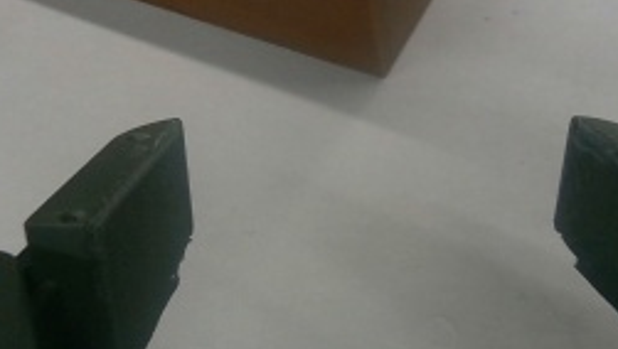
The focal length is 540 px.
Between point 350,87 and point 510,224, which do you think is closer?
point 510,224

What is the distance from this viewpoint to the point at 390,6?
0.135 m

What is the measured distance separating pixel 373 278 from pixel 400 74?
6.0 cm

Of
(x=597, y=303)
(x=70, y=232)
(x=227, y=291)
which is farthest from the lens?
(x=227, y=291)

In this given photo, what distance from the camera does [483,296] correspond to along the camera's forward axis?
0.397 feet

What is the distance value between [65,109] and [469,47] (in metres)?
0.128

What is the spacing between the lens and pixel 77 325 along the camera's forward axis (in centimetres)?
7.1

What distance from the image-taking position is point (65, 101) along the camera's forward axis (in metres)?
0.176

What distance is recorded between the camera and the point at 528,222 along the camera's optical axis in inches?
4.95

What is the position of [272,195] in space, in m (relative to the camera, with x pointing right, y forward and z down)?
(-0.010, 0.144, 0.005)

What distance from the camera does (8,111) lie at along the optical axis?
180mm

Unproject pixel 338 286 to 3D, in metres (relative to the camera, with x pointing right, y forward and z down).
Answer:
(0.007, 0.129, 0.027)

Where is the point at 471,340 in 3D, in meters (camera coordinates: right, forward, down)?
(0.036, 0.117, 0.037)

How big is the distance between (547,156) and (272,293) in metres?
0.077

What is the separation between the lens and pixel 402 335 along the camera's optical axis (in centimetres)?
12.1

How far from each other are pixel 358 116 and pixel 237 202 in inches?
1.60

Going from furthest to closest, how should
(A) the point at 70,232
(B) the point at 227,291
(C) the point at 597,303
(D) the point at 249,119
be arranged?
(D) the point at 249,119
(B) the point at 227,291
(C) the point at 597,303
(A) the point at 70,232

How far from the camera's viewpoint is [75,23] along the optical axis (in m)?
0.193

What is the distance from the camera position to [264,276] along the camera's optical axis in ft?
0.442

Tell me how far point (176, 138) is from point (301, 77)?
0.074 metres

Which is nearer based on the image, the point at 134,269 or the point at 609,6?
the point at 134,269

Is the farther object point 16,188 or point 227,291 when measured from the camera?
point 16,188
